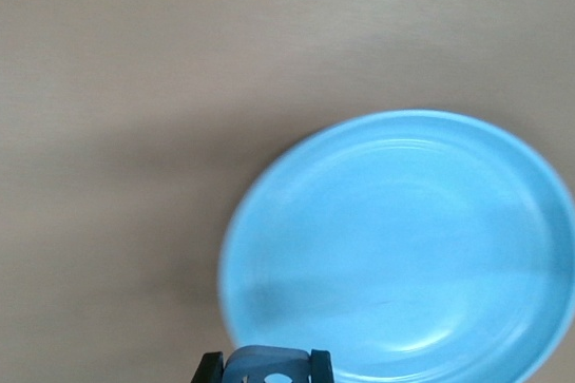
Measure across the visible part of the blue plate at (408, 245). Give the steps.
Real size ≈ 19.3 cm
Opposite edges: (255, 182), (564, 330)
Size in pixels = √((564 - 255)² + (330 - 182)²) = 343 px
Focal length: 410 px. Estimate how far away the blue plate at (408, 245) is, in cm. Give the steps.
Depth = focal length · real size / size in pixels = 410 · 19.3 / 343 = 23.1 cm
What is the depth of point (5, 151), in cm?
23.2
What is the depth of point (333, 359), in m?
0.260
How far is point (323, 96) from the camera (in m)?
0.217
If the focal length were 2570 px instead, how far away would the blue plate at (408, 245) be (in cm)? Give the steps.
Depth = focal length · real size / size in pixels = 2570 · 19.3 / 343 = 144.6 cm
